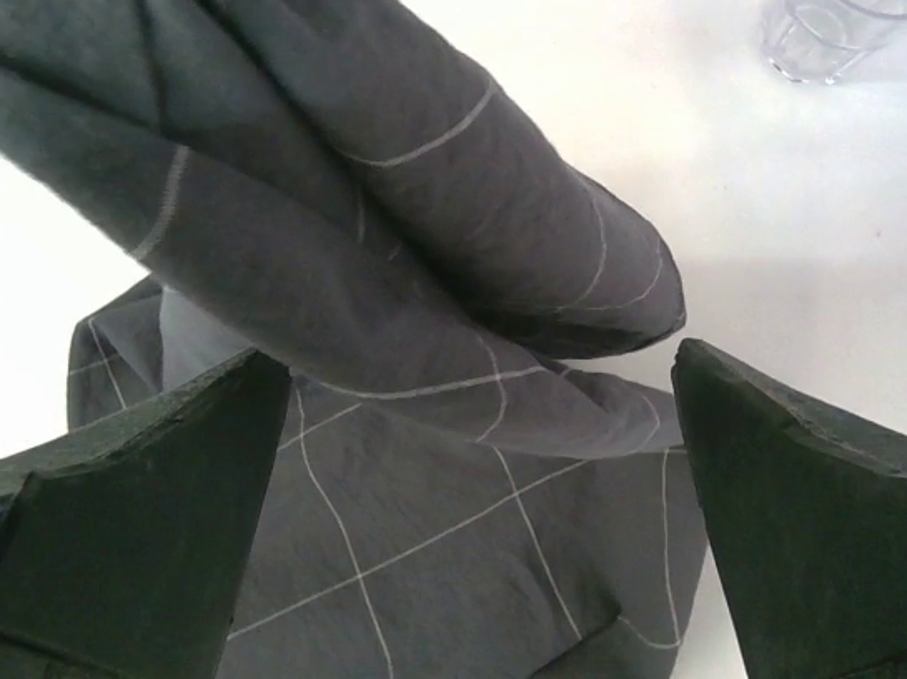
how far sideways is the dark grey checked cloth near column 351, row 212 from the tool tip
To be in line with the dark grey checked cloth, the fingertips should slide 2.1 centimeters to the left.
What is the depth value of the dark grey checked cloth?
The camera depth at the dark grey checked cloth is 10.9 centimeters.
